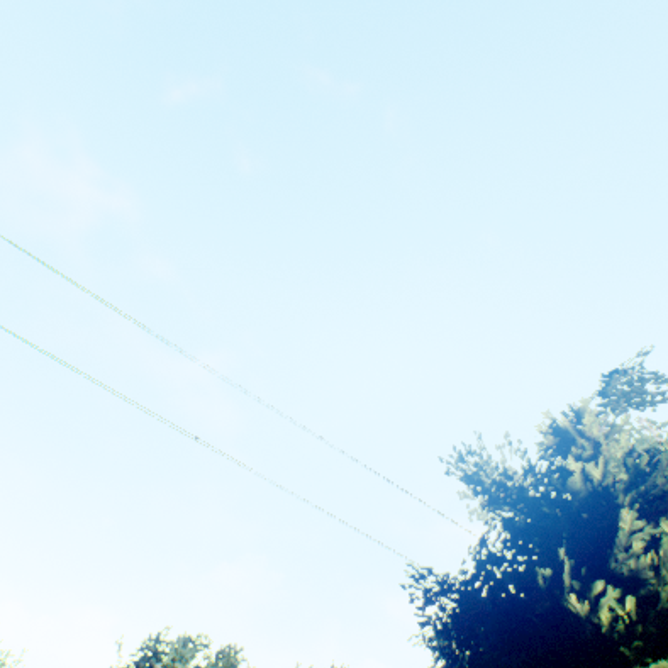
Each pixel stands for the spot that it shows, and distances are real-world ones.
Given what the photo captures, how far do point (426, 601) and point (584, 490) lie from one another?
6.11 meters

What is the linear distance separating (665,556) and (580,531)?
1.25 m

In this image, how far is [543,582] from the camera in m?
6.56

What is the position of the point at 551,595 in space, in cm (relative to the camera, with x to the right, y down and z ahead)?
(266, 319, 613)

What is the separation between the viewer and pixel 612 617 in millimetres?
5915

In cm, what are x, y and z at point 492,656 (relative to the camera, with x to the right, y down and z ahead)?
(224, 452, 709)

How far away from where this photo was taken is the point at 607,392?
1185 cm

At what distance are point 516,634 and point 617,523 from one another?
204 centimetres

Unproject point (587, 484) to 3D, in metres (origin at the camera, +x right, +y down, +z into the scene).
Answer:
(3.65, 2.18, 7.28)

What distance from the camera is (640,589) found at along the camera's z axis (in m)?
6.79

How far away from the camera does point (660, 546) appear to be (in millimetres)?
6079

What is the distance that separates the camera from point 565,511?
7897 mm

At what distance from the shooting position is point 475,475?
523 inches

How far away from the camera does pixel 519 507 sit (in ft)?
39.7

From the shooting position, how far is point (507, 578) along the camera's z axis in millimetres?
7131
